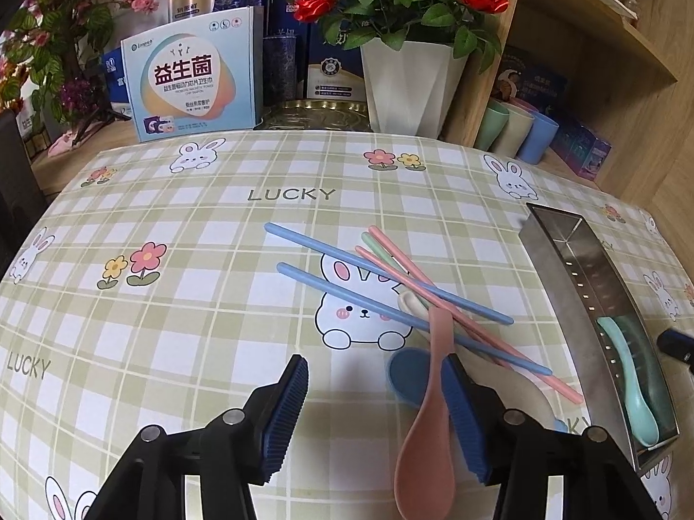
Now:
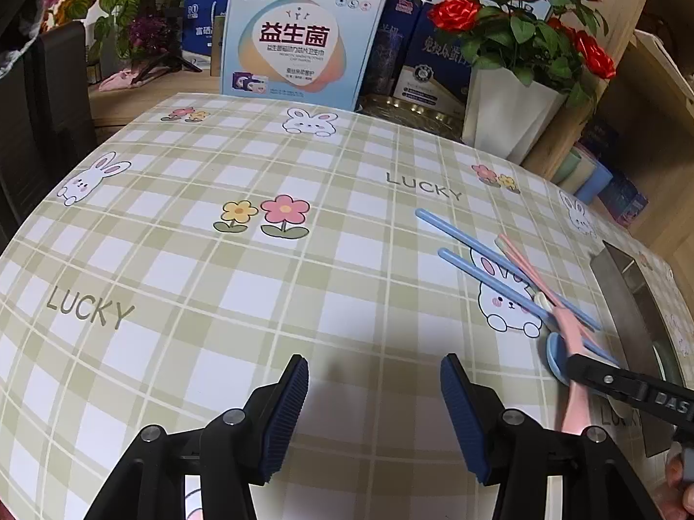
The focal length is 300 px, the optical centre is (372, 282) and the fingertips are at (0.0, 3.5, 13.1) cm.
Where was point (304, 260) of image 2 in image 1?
[151, 303]
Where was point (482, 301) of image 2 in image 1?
[321, 316]
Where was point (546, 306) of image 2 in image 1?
[417, 307]
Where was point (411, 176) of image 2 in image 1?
[277, 186]
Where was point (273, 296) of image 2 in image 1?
[125, 341]
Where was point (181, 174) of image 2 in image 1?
[84, 240]
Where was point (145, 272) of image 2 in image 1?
[56, 332]
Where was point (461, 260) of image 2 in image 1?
[299, 273]
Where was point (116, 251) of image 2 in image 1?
[41, 318]
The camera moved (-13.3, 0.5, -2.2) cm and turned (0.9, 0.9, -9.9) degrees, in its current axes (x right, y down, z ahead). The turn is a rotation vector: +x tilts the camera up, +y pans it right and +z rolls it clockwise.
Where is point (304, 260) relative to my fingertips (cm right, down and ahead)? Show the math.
Same point in image 1: (151, 303)
Lens distortion: too large to triangulate
Depth ≈ 21.3 cm
Right of the camera ≈ -4.9 cm
Down from the camera ≈ -1.7 cm
From the fingertips = (right, down, depth) − fingertips = (-4.9, -1.7, 21.3) − (0.0, 3.5, 13.1) = (-4.9, -5.2, 8.2) cm
If I closed now, would that point be between the fingertips? no
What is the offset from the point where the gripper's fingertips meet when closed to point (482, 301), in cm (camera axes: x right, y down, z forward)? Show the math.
Same point in image 1: (321, 316)
Lens distortion: small
Without the rotation = (321, 316) rotated by (-0.9, -0.9, 9.9) degrees = (311, 311)
Shift in x = 311 − 482 = -171 px
Pixels from centre = 311 − 372 = -61 px
Depth = (focal length × move right − pixels from centre × move ahead) ÷ shift = (300 × (-13.3) − (-61) × (-2.2)) ÷ (-171) = (-3990 − 134.2) ÷ (-171) = -4124.2 ÷ (-171) = 24.1 cm
Right of the camera ≈ 9.3 cm
Down from the camera ≈ 1.6 cm
From the fingertips = (right, down, depth) − fingertips = (9.3, 1.6, 24.1) − (0.0, 3.5, 13.1) = (9.3, -1.9, 11.0) cm
If I closed now, would that point be between the fingertips? no
